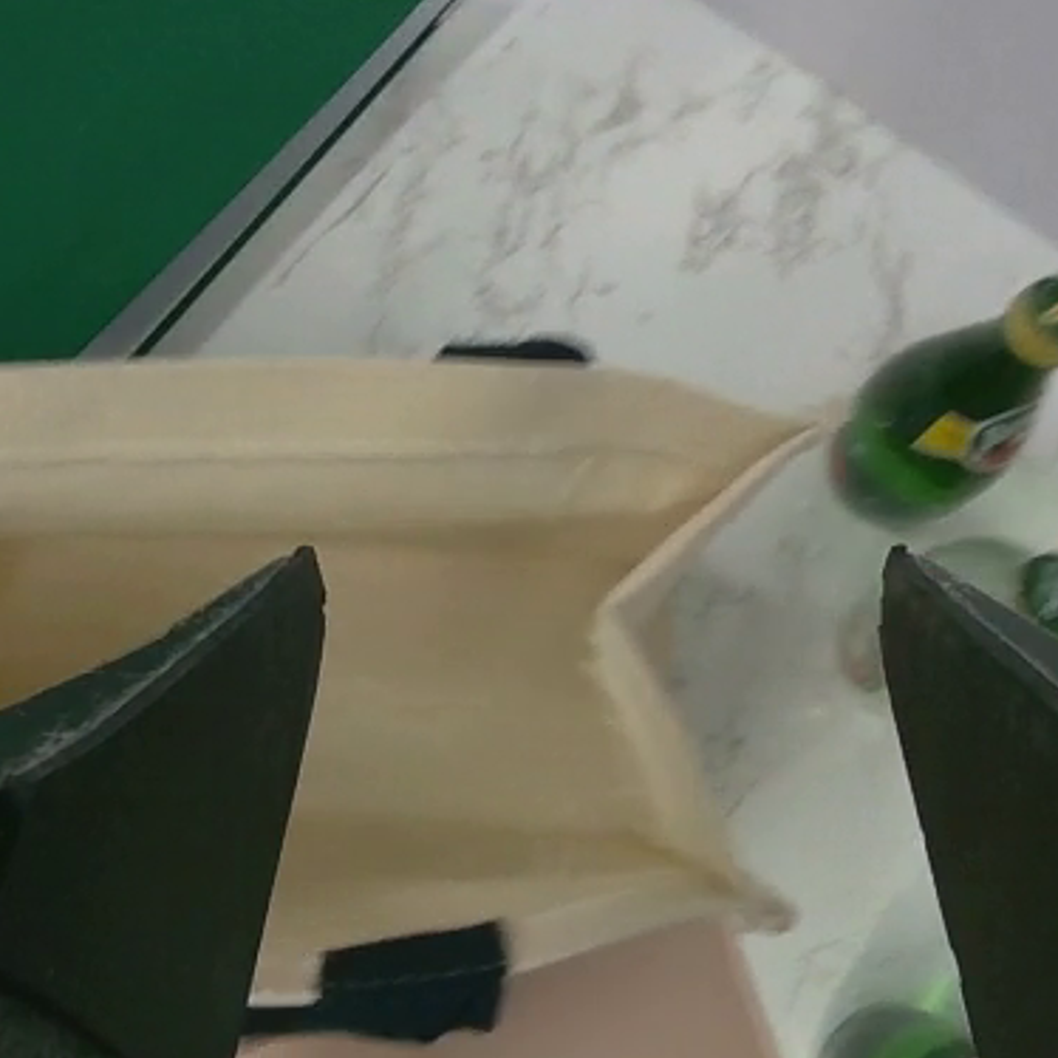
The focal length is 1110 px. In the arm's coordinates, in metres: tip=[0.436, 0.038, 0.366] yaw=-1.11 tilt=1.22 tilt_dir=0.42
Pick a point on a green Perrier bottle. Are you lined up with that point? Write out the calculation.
Green Perrier bottle: at (943, 417)
Spot straight below the gripper: (525, 758)
Error right in the image ≈ 0.149 m
Error up in the image ≈ 0.116 m
Image right, in the arm's axes = (cos(yaw), sin(yaw)) = (cos(-1.11), sin(-1.11)) = (0.445, -0.896)
Image up, in the arm's axes = (-sin(yaw), cos(yaw)) = (0.896, 0.445)
Move = error right × image right + error up × image up = 0.149 × (0.445, -0.896) + 0.116 × (0.896, 0.445) = (0.170, -0.082) m
New position = tip + move = (0.436, 0.038) + (0.170, -0.082) = (0.606, -0.044) m
Distance to move = √(0.170² + (-0.082)²) = 0.189 m
Lined up (within 0.02 m)? 0.189 ≥ 0.02, so no
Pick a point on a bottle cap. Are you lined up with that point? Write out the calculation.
Bottle cap: at (1056, 318)
Spot straight below the gripper: (525, 758)
Error right in the image ≈ 0.159 m
Error up in the image ≈ 0.123 m
Image right, in the arm's axes = (cos(yaw), sin(yaw)) = (cos(-1.11), sin(-1.11)) = (0.445, -0.896)
Image up, in the arm's axes = (-sin(yaw), cos(yaw)) = (0.896, 0.445)
Move = error right × image right + error up × image up = 0.159 × (0.445, -0.896) + 0.123 × (0.896, 0.445) = (0.181, -0.088) m
New position = tip + move = (0.436, 0.038) + (0.181, -0.088) = (0.617, -0.050) m
Distance to move = √(0.181² + (-0.088)²) = 0.201 m
Lined up (within 0.02 m)? 0.201 ≥ 0.02, so no
